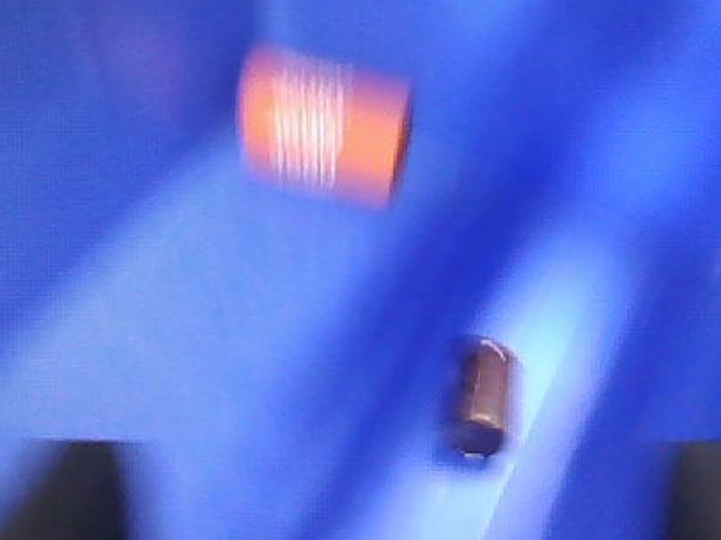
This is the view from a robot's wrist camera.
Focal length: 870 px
viewer distance to the capacitor at (479, 395)	37.9 cm
viewer distance to pixel (488, 406)	37.5 cm
viewer distance to the orange-red cylinder at (325, 124)	44.8 cm
viewer distance to pixel (78, 532)	9.8 cm
viewer distance to pixel (631, 34)	38.5 cm
